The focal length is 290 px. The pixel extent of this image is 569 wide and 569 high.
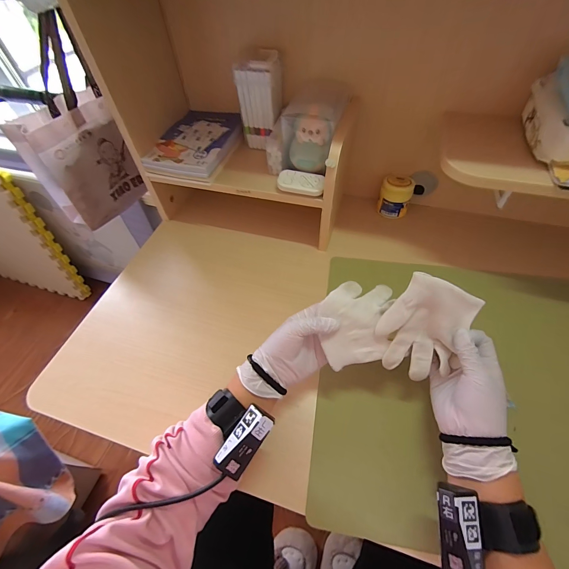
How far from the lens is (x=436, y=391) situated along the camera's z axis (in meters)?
0.350

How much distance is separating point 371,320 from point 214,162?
0.386 m

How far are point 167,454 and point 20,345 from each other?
4.537ft

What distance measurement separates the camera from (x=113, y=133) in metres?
0.569

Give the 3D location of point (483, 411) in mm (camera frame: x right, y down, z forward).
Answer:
(197, 126, 292)

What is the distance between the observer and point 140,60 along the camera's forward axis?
1.605ft

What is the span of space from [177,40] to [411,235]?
0.587 m

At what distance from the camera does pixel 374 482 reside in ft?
1.152

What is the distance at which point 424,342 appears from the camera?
35.8 cm

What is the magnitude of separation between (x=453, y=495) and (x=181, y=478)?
10.15 inches

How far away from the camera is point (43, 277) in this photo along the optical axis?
4.683 ft

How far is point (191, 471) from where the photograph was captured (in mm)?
303

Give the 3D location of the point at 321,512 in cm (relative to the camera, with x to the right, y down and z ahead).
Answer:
(4.2, 25.9, 33.4)

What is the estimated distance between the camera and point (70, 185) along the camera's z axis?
0.531m

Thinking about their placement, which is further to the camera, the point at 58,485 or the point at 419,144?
the point at 58,485

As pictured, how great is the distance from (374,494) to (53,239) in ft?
4.437

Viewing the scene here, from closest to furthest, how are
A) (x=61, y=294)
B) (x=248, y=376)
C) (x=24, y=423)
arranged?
(x=248, y=376)
(x=24, y=423)
(x=61, y=294)

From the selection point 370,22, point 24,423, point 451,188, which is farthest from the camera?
point 24,423

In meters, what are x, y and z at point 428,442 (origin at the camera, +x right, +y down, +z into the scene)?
(0.178, 0.196, 0.366)

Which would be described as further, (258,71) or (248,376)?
(258,71)

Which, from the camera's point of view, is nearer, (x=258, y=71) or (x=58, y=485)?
(x=258, y=71)

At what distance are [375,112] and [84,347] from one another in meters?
0.623

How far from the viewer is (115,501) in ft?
0.972
